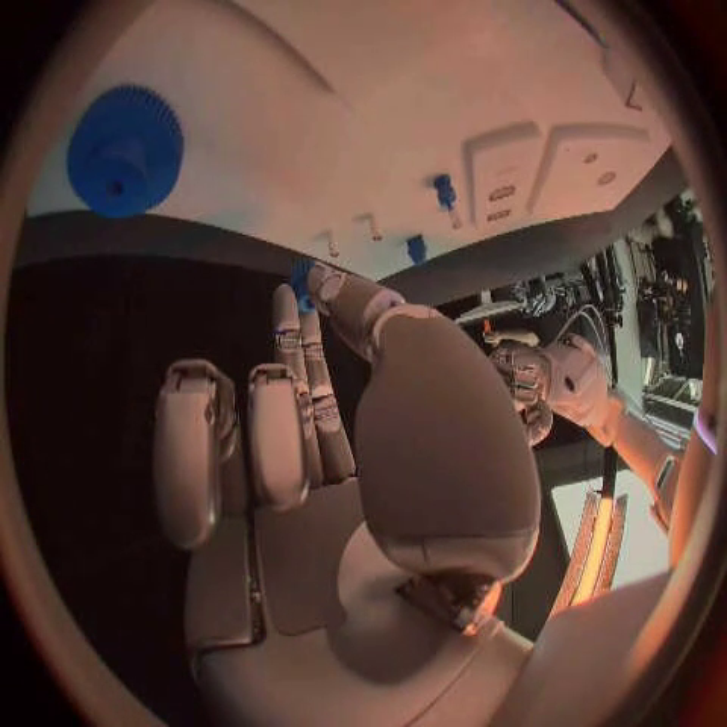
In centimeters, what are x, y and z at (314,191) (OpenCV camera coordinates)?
(-3.0, -9.4, 11.9)

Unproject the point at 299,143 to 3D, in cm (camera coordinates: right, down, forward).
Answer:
(-3.1, -9.2, 8.0)

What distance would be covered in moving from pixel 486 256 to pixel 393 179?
0.256 metres

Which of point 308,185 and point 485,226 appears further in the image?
point 485,226

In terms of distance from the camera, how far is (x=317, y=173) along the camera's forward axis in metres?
0.104

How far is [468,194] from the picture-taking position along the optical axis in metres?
0.138

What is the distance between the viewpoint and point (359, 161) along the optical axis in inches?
4.00

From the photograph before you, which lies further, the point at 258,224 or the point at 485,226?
the point at 485,226

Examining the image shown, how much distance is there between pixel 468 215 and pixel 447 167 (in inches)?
3.09

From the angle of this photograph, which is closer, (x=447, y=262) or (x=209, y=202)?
(x=209, y=202)

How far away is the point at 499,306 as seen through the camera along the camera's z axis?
1292 millimetres

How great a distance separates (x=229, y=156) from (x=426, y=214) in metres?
0.165

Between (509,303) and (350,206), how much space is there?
159.8 cm

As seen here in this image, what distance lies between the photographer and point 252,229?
13.6cm

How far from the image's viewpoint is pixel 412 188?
132 mm

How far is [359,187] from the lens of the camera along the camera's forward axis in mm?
123

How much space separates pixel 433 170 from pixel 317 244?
11.8 cm

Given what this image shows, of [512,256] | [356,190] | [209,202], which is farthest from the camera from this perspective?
[512,256]

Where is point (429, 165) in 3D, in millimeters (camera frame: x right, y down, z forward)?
(49, -108, 109)

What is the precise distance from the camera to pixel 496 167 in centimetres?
9.8

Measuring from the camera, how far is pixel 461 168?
0.111 meters

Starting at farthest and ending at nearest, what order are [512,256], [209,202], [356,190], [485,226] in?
[512,256]
[485,226]
[356,190]
[209,202]

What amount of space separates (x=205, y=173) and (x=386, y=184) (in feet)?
0.388
